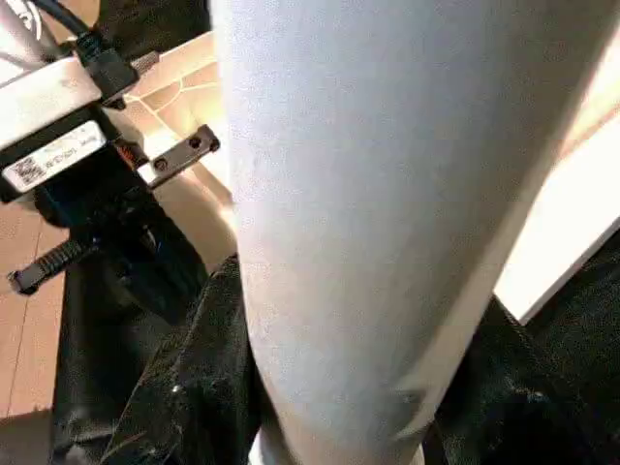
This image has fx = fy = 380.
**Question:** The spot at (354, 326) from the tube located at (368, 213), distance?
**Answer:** My estimate is 2.0 cm.

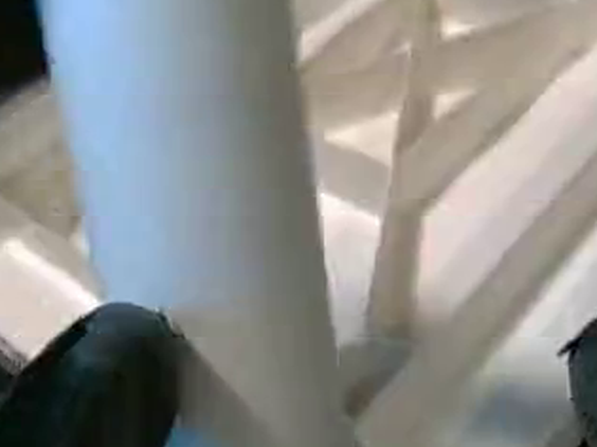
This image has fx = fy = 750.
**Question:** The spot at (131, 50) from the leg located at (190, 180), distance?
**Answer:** My estimate is 1.9 cm.

